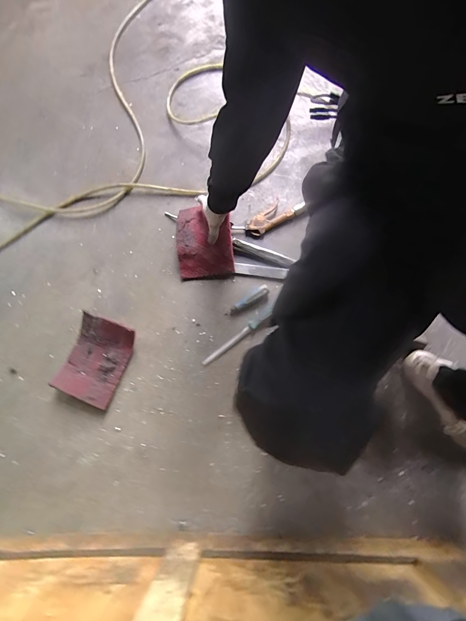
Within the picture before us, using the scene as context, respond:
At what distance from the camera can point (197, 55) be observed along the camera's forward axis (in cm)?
101.1

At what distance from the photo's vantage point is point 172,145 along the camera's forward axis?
3.064 feet

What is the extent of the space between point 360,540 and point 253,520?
21.9 centimetres

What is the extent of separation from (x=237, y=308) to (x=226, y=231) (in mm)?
205

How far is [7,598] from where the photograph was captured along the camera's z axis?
499mm

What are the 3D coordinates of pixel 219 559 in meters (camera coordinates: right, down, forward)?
(-0.026, 0.475, 0.585)

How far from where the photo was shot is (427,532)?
0.634m

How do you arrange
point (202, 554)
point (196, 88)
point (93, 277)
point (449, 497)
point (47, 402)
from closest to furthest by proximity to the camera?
point (202, 554) → point (449, 497) → point (47, 402) → point (93, 277) → point (196, 88)

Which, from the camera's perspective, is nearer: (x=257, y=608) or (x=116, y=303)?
(x=257, y=608)

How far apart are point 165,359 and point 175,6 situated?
1226 mm

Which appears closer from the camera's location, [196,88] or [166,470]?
[166,470]

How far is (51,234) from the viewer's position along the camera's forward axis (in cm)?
86.3

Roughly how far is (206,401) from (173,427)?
0.335ft

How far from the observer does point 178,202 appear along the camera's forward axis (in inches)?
34.62

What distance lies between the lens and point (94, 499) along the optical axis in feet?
2.289

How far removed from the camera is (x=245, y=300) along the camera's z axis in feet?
2.600

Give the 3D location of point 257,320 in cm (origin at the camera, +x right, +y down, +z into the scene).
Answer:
(6.2, 2.6, 77.4)

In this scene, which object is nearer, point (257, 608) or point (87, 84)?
point (257, 608)

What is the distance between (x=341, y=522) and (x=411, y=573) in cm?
13.4

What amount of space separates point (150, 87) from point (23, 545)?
1.269m

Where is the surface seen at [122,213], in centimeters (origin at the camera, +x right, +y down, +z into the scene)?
(-31.7, -27.7, 87.6)

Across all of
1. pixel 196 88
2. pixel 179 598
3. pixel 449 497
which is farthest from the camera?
pixel 196 88

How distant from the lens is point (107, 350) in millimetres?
761
